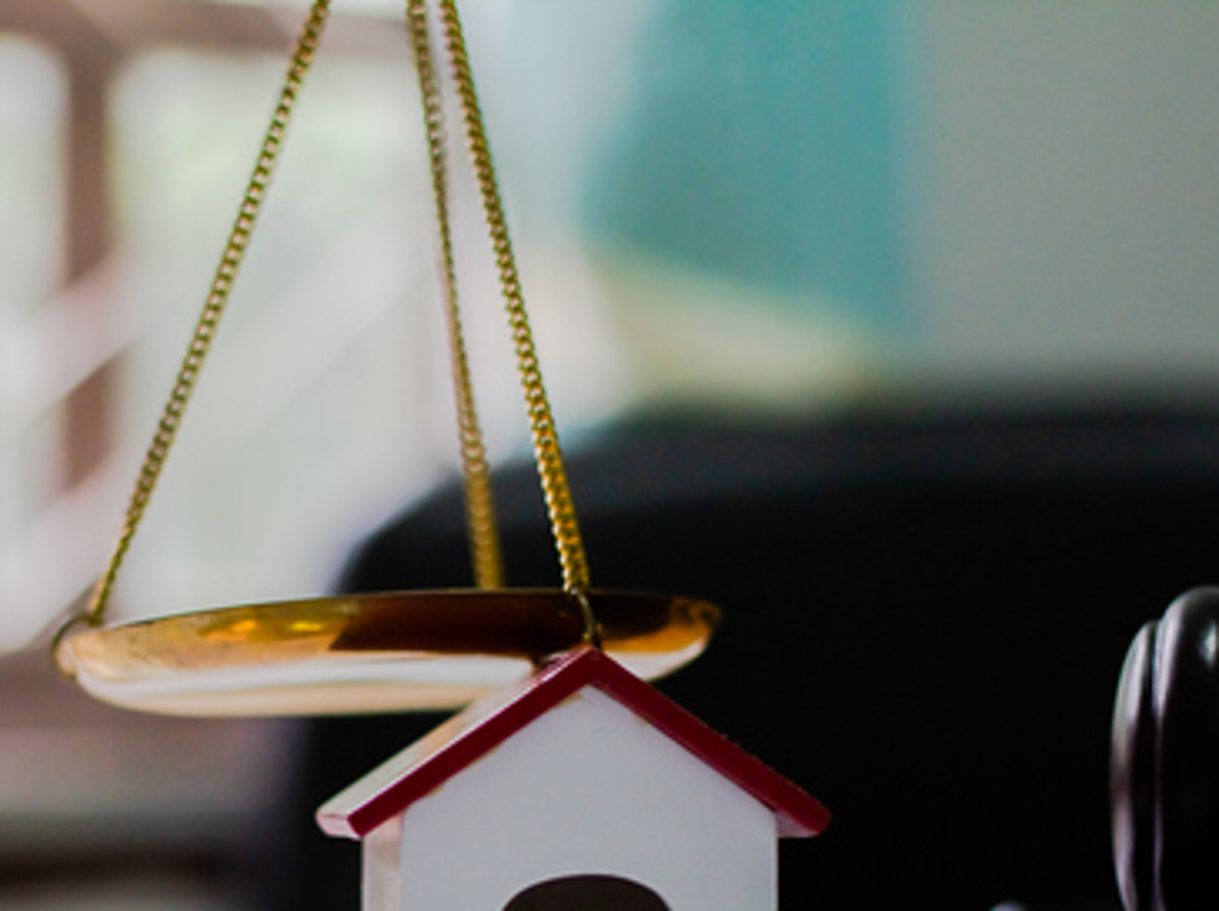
camera depth of the blurred black chair located at (923, 615)	60 in
length (the scale pan located at (369, 649))	4 in
longest side of the red roof located at (522, 715)	3 in
the red roof located at (522, 715) z distance from camera	21 in
depth to the scale pan located at (369, 649)	22 in
